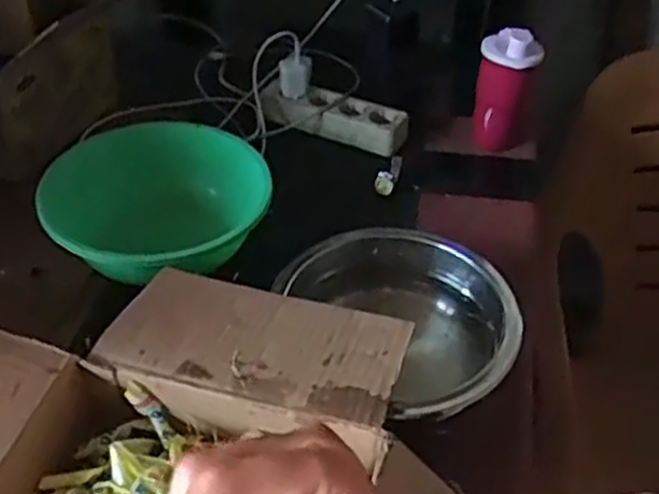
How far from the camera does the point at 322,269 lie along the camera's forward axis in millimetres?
779

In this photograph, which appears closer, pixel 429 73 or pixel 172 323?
pixel 172 323

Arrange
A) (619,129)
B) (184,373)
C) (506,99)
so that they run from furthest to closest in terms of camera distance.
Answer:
(619,129) → (506,99) → (184,373)

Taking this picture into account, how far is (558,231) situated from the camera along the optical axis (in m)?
1.234

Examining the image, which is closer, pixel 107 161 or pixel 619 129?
pixel 107 161

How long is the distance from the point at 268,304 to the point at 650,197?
33.05 inches

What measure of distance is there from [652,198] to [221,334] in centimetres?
88.6

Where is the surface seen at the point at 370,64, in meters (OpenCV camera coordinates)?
(0.056, -0.245, 1.042)

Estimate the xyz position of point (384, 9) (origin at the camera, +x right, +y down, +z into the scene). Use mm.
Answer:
(70, -299, 978)

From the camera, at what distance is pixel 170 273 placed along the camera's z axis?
0.656 m

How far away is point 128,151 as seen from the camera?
33.46 inches

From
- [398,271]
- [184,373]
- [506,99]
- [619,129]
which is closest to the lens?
[184,373]

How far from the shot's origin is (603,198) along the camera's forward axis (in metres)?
1.239

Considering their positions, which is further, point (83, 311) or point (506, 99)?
point (506, 99)

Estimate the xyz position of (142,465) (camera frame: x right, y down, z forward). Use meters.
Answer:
(-0.128, 0.150, 0.543)

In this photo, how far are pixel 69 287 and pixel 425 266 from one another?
0.378 meters

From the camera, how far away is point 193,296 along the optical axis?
648 mm

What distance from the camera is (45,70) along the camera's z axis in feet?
3.041

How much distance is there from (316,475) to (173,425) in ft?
1.302

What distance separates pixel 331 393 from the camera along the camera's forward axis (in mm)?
565

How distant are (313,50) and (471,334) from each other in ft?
1.898

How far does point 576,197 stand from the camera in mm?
1223

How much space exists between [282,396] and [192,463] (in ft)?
1.089
